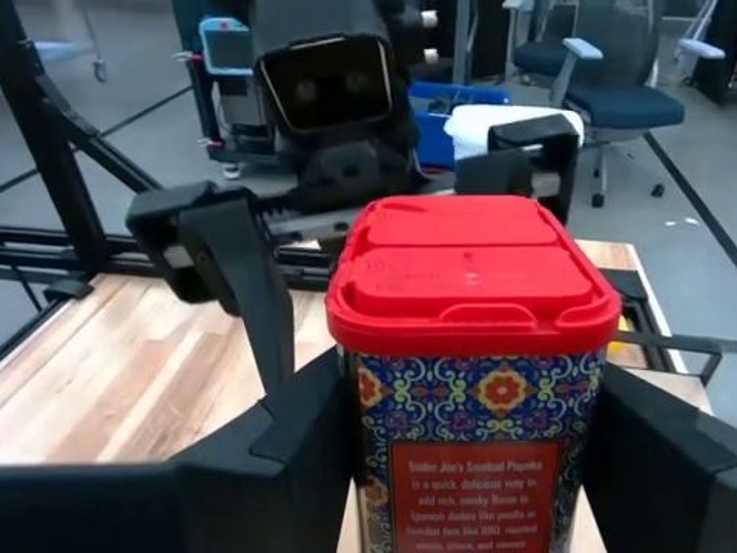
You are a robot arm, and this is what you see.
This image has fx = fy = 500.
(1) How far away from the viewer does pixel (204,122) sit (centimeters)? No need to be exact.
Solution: About 267 centimeters
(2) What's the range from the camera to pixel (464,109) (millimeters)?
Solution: About 1689 millimeters
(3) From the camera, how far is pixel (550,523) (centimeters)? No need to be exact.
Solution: About 8 centimeters
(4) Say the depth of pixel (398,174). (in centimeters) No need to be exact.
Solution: About 20 centimeters
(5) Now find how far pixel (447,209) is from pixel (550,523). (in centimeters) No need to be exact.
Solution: About 6 centimeters
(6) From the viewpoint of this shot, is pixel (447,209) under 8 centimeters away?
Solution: No
